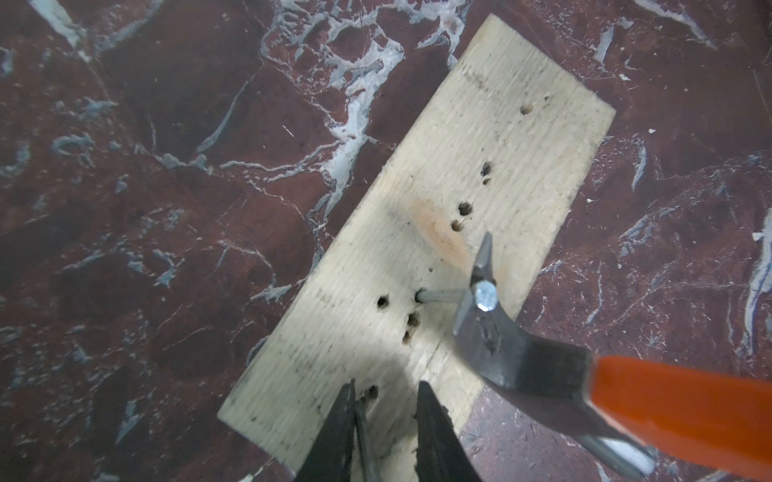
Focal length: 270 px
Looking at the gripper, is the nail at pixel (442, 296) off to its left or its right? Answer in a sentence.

In the photo, the nail at pixel (442, 296) is found to the right of the gripper.

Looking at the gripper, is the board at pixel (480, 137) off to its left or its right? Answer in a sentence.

In the photo, the board at pixel (480, 137) is found to the right of the gripper.

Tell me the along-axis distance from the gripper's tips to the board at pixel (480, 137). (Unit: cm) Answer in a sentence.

The gripper's remaining advance to be level with the board at pixel (480, 137) is 6.7 cm.

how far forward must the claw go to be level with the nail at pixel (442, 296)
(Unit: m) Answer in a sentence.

Looking down the gripper's axis, the fingertips are behind the nail at pixel (442, 296) by 0.023 m.

